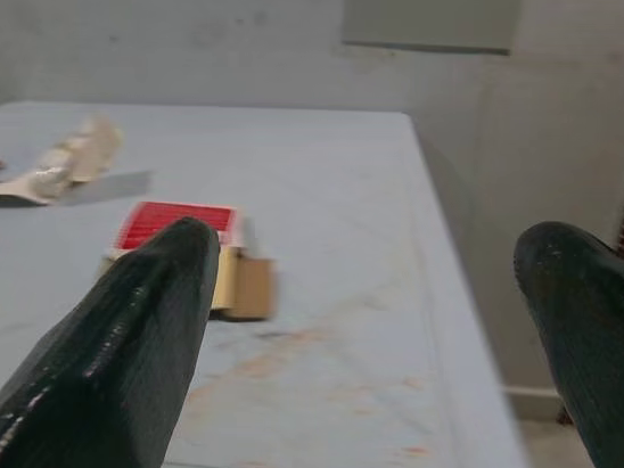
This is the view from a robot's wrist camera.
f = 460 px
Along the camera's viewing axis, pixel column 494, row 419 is 8.6 inches out.
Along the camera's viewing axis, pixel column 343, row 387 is 9.4 inches out.
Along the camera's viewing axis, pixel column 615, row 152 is 33.3 inches out.
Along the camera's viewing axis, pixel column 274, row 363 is 10.0 inches out.
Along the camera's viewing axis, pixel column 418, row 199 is 18.6 inches out.
